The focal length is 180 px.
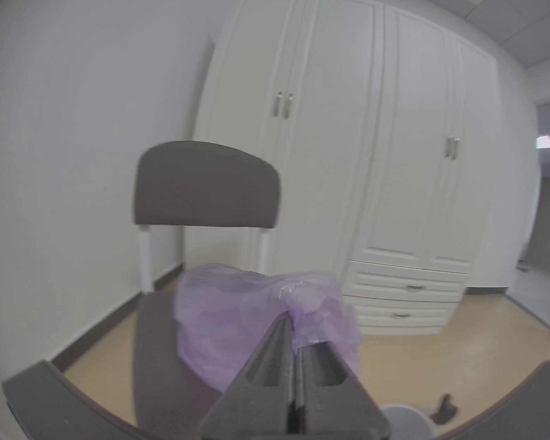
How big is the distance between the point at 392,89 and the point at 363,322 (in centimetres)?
114.6

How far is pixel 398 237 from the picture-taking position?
715 mm

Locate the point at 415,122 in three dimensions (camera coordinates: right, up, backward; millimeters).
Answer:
(595, 426, -599)

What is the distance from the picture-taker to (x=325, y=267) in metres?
0.79

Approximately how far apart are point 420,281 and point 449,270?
193mm

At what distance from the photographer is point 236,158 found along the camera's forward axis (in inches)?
18.07

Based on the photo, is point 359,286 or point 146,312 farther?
point 359,286

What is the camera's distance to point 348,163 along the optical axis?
27.24 inches

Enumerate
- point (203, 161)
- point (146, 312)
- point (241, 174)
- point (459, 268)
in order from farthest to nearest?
point (459, 268)
point (241, 174)
point (203, 161)
point (146, 312)

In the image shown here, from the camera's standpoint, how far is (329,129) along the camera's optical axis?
2.219ft

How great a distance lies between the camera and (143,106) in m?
0.62

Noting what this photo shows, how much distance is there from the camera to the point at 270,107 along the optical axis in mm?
697

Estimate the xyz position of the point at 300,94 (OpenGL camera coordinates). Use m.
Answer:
(0.097, 0.519, -0.665)

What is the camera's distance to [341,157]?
692 millimetres

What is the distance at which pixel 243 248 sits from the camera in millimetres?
841

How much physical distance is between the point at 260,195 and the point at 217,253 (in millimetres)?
482

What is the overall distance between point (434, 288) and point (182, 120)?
5.317 feet

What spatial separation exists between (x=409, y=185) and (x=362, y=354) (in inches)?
32.88

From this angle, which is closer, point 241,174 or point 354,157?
point 241,174

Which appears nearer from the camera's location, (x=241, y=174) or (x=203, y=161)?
(x=203, y=161)

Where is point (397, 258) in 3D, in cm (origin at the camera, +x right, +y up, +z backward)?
(56.4, -18.2, -73.0)

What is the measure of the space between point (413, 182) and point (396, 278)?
18.07 inches

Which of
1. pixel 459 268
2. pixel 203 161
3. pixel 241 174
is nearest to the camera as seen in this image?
pixel 203 161
